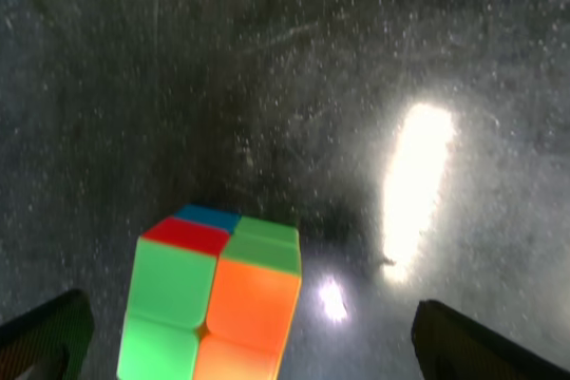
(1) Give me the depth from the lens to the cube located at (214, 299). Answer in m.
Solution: 0.108 m
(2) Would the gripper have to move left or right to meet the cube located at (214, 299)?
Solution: Left
